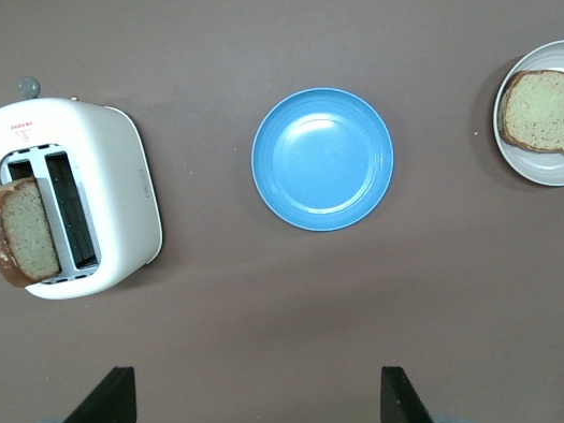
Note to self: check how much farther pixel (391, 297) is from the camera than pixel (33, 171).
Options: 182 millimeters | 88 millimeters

182 millimeters

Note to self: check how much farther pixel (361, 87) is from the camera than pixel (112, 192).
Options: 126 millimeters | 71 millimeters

126 millimeters

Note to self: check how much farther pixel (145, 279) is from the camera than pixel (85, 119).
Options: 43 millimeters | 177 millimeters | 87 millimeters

177 millimeters

